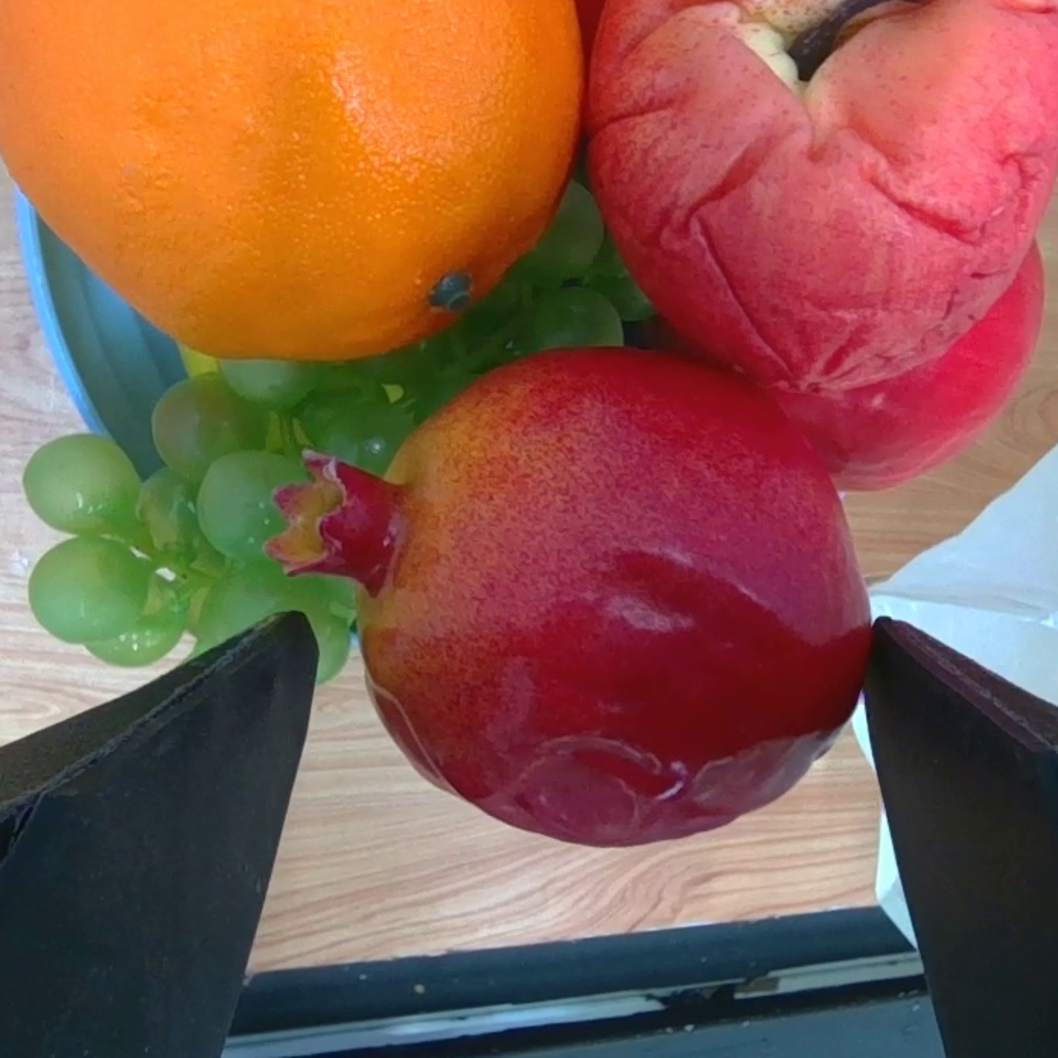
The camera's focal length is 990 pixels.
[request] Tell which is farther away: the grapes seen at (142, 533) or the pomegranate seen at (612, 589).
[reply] The grapes
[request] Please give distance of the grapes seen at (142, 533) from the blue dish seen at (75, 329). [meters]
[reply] 0.049 m
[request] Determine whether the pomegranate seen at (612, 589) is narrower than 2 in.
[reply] No
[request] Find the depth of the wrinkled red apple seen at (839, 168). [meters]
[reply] 0.110 m
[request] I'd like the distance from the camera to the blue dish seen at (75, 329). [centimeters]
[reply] 18.9 cm
